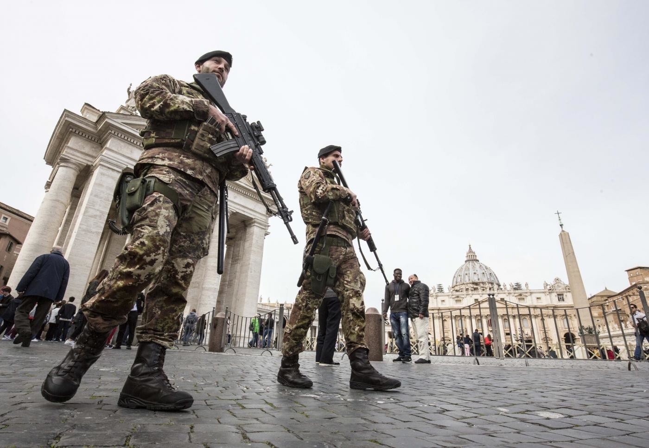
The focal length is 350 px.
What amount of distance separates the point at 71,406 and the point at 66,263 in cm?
770

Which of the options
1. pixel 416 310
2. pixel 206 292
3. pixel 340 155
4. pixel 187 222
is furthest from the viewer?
pixel 206 292

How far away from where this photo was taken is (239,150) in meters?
2.88

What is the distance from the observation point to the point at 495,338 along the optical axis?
31.7ft

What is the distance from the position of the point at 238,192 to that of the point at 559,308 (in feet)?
66.9

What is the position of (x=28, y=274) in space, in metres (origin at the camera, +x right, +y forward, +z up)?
(-6.59, 7.72, -1.12)

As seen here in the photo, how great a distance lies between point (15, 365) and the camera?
4.23 meters

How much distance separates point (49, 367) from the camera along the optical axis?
4371 millimetres

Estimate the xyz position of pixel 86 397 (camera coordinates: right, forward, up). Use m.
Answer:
(-1.66, 2.42, -1.21)

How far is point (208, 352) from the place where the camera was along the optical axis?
11.2m

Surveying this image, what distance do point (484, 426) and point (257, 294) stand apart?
22.8 metres

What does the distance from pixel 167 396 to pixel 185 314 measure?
63.3 feet

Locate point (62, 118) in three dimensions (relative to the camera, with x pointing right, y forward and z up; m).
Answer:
(-14.07, 18.62, 5.65)

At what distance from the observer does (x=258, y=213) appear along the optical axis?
25.7m

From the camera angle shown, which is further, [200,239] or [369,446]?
[200,239]

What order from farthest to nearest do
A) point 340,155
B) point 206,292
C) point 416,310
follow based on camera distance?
point 206,292
point 416,310
point 340,155

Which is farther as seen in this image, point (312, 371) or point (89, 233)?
point (89, 233)

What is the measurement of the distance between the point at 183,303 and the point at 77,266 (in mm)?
17029

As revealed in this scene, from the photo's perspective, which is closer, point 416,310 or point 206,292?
point 416,310

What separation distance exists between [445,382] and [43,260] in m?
8.73

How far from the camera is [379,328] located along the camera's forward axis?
1002 cm

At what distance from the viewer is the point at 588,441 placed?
1.74 metres

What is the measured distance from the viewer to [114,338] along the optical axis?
1189cm
